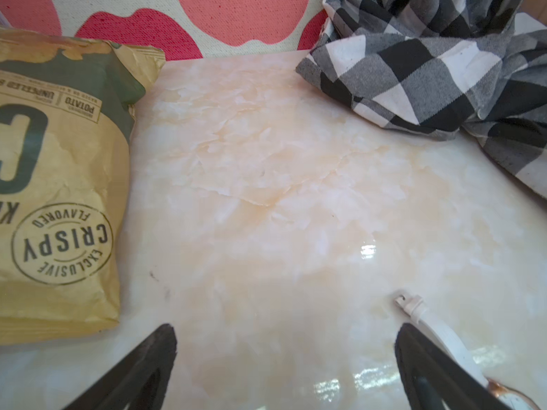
Query: What distance is the strap near (439, 333) from the camera at? Tell me briefly.
Result: It's roughly 13.5 cm from the lens.
Query: Compute the depth of the spot at (38, 268) in camera coordinates. Tell me briefly.
Result: Approximately 13.3 cm.
Query: Give me the direct distance from the spot at (425, 217) to the spot at (530, 190). Tell me briefly.
Result: Roughly 10.4 cm in a straight line.
Query: Looking at this photo, is the spot at (492, 275) or the spot at (530, 190) farther from where the picture was taken? Tell me briefly.
Result: My answer is the spot at (530, 190).
Query: Need depth of the spot at (419, 324) from the camera. Tell me briefly.
Result: Roughly 14.0 cm from the viewpoint.
Query: Determine whether the spot at (509, 83) is positioned farther from the camera than the spot at (503, 373). Answer yes or no.
Result: Yes.
